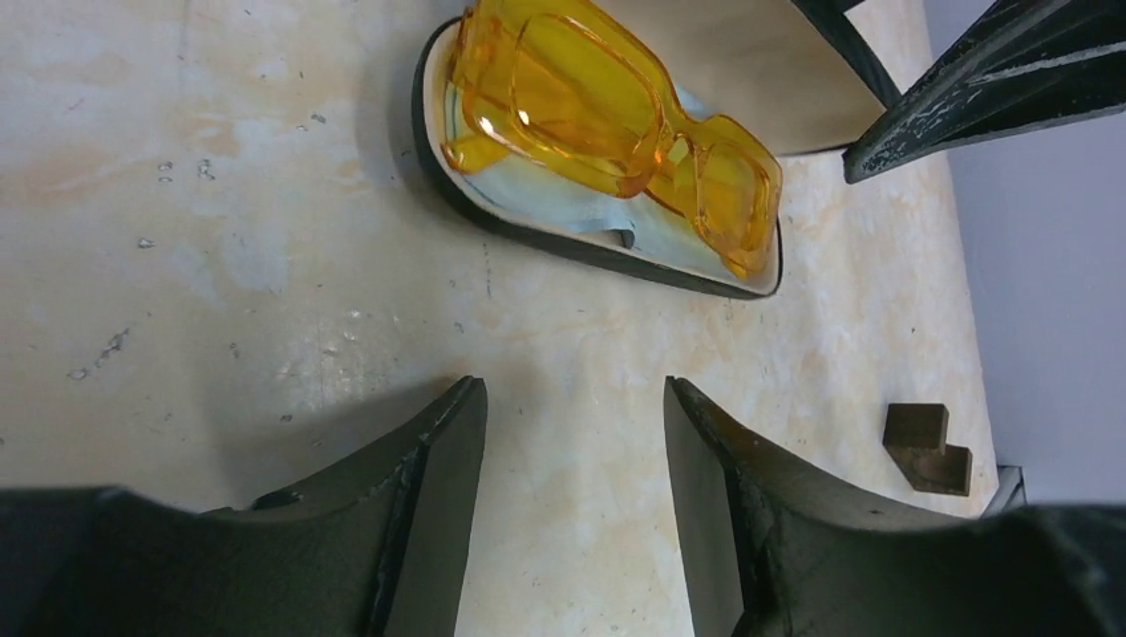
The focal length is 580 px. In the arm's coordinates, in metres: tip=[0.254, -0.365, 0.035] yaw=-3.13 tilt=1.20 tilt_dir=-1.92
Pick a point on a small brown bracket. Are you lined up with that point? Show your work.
Small brown bracket: at (936, 463)
Spot straight below the gripper: (519, 396)
Gap right in the picture ≈ 0.298 m
Gap up in the picture ≈ -0.029 m
Picture right, in the arm's axes = (cos(yaw), sin(yaw)) = (cos(-3.13), sin(-3.13)) = (-1.000, -0.012)
Picture up, in the arm's axes = (-sin(yaw), cos(yaw)) = (0.012, -1.000)
Move = gap right * picture right + gap up * picture up = 0.298 * (-1.000, -0.012) + (-0.029) * (0.012, -1.000) = (-0.298, 0.025) m
Goal = tip + move = (0.254, -0.365) + (-0.298, 0.025) = (-0.044, -0.340) m
Distance to move = sqrt((-0.298)^2 + 0.025^2) = 0.299 m
Lined up (within 0.02 m)? 0.299 >= 0.02, so no
